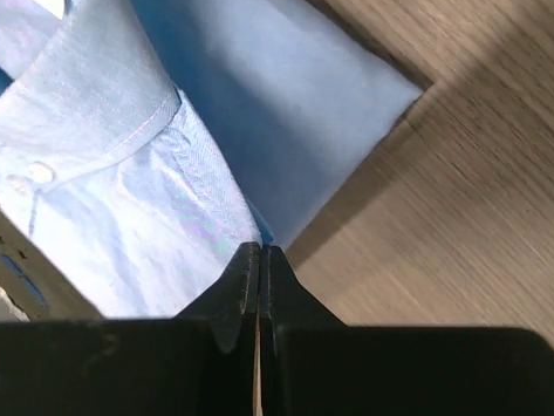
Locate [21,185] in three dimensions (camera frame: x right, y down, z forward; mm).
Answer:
(-141, -12, 249)

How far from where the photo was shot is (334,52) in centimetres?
15.6

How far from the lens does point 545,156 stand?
5.70 inches

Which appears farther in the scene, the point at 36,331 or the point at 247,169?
the point at 247,169

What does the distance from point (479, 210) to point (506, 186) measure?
1.3 centimetres

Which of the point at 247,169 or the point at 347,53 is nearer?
the point at 347,53

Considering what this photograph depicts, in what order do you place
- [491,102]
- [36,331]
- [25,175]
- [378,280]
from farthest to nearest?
1. [25,175]
2. [378,280]
3. [491,102]
4. [36,331]

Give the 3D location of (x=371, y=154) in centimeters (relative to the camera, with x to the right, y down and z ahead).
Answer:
(3.6, -2.1, 17.4)

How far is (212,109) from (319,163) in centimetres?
4.8

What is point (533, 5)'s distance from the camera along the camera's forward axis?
128mm

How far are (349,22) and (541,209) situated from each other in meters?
0.090

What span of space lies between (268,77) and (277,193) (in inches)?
1.83

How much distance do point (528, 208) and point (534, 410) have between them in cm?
14.1

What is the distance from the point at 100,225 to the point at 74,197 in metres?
0.019

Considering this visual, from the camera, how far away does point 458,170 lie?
0.161 metres

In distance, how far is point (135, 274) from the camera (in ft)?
0.761

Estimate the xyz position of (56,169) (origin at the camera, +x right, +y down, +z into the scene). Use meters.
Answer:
(-0.105, -0.018, 0.215)

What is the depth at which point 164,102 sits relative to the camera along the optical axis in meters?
0.164

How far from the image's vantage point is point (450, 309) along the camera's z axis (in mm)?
188

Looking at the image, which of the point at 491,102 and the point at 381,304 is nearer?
the point at 491,102

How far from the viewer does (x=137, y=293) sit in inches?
9.37

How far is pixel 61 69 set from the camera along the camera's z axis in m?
0.158

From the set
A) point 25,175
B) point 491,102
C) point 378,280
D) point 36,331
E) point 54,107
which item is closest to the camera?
point 36,331
